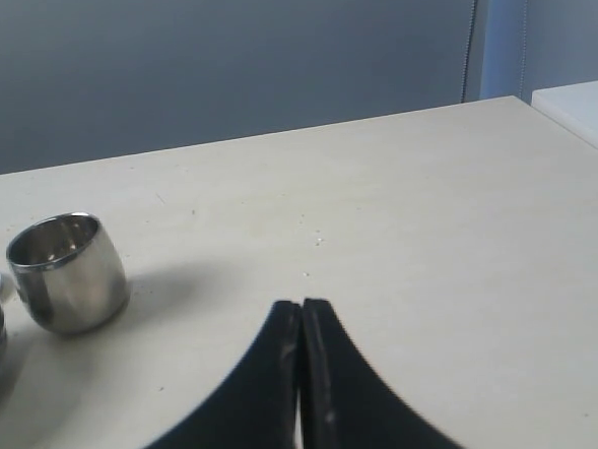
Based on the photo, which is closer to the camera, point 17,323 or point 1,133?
point 17,323

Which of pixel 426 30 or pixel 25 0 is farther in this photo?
pixel 426 30

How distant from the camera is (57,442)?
320 millimetres

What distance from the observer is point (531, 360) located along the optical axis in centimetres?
32.6

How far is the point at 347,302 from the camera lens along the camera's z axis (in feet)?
1.28

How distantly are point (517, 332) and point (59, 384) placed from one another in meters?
0.32

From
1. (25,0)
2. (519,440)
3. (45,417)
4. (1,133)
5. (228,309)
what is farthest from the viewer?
(1,133)

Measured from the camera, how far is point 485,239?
0.43 m

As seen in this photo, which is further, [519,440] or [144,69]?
[144,69]

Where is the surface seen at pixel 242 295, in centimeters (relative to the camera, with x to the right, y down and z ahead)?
(-4.6, 5.7, 41.2)

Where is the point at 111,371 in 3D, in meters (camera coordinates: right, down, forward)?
(-0.132, 0.103, 0.363)

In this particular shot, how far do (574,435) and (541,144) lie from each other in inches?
14.31

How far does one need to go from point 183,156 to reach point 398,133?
11.00 inches

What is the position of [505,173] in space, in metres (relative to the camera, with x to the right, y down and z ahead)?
(0.214, -0.053, 0.516)

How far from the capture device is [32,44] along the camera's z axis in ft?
2.62

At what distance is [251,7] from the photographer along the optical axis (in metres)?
0.82

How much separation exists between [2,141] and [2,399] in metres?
0.66

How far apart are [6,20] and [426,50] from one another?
2.302ft

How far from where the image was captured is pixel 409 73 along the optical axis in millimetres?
929

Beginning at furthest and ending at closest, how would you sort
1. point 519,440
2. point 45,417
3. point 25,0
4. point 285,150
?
1. point 25,0
2. point 285,150
3. point 45,417
4. point 519,440

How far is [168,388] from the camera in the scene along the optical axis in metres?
0.34

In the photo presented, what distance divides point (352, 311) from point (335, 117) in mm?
630

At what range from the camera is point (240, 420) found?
71mm
